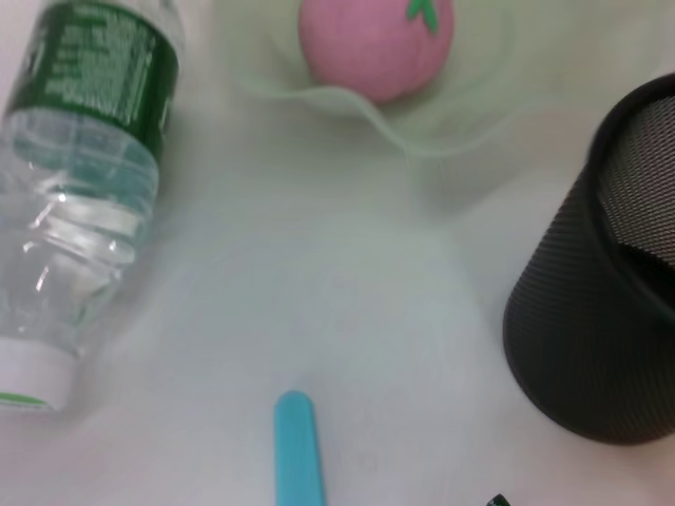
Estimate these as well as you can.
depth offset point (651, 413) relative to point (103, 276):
-4 cm.
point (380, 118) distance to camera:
24 cm.
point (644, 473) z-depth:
23 cm.
